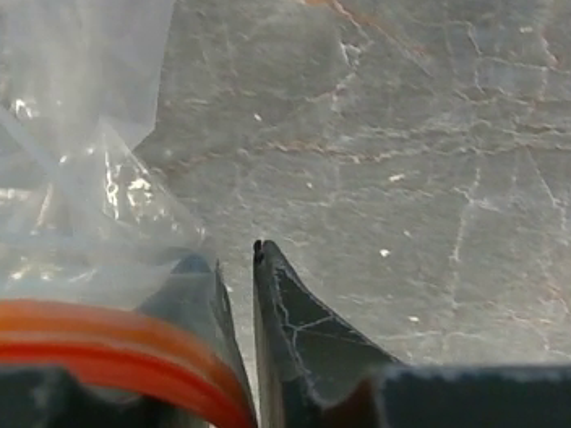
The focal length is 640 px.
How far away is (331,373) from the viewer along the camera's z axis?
0.249ft

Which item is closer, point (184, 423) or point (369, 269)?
point (184, 423)

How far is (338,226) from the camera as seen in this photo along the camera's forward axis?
0.22 metres

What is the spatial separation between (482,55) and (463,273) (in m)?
0.07

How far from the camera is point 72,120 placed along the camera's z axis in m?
0.24

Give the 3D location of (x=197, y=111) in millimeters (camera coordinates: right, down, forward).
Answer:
(-31, -37, 221)

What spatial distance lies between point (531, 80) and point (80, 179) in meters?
0.17

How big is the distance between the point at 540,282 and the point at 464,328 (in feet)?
0.10

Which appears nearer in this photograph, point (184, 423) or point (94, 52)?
point (184, 423)

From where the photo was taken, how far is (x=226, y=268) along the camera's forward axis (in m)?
0.24

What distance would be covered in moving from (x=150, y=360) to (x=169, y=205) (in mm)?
163

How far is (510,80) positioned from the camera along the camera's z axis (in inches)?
7.23

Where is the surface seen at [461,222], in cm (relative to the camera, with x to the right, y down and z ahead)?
(5.5, 0.3, 20.5)

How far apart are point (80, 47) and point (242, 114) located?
6.7cm

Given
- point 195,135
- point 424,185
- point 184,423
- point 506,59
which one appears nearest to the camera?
point 184,423

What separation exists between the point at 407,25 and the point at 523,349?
0.11 metres

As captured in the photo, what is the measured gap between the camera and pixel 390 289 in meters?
0.22

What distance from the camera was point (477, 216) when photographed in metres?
0.20

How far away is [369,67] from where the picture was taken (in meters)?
0.20

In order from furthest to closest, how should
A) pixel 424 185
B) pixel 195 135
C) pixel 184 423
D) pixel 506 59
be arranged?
pixel 195 135 > pixel 424 185 > pixel 506 59 > pixel 184 423

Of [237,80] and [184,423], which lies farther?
[237,80]

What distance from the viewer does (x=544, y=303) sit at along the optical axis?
0.674ft

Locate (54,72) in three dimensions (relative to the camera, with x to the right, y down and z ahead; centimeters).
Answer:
(-8.8, -5.4, 23.2)
